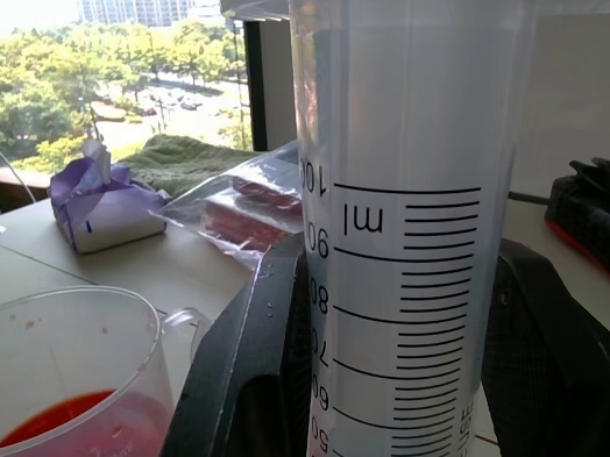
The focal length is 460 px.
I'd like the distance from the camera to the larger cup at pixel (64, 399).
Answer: 0.231 metres.
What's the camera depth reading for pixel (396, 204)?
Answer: 0.064 metres.
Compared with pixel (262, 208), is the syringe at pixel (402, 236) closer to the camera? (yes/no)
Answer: Yes.
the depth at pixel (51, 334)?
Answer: 0.216 metres.
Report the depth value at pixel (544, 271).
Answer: 0.072 metres.
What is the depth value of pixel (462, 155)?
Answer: 0.062 metres.
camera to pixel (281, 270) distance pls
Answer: 0.078 metres.
